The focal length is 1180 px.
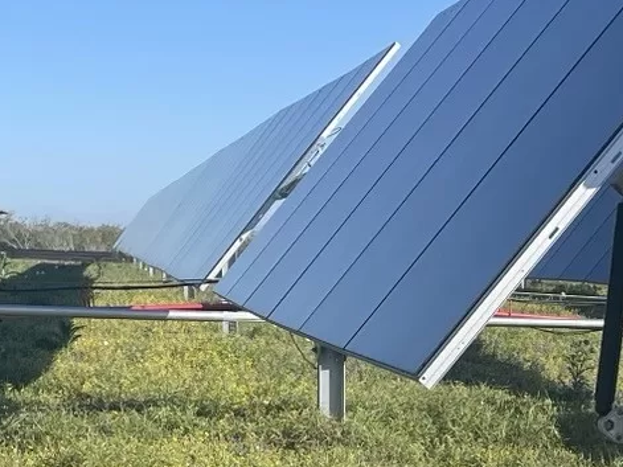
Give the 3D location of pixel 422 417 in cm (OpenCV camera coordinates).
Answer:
(120, 194, 1242)

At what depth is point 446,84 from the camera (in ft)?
27.8

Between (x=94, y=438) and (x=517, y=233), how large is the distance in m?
7.72

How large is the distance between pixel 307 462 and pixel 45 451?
2.32 m

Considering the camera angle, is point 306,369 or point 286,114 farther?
point 286,114

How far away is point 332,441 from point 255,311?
3.75 metres

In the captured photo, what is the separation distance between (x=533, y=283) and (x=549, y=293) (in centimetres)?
85

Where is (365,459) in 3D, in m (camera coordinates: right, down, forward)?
(0.51, 2.01, 10.49)

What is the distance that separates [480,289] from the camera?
3.96 m

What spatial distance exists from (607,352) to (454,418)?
7313mm

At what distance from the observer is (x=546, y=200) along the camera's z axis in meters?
4.06

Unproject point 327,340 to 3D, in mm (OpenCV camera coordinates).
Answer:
(85, 491, 5407)

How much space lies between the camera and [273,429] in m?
11.8

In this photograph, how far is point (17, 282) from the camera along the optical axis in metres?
34.0

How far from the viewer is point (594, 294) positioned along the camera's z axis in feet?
104

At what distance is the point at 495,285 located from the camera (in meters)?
3.88

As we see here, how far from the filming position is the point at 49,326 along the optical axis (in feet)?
74.7

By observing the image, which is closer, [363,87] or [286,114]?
[363,87]

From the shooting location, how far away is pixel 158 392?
1382cm

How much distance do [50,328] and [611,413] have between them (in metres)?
18.4
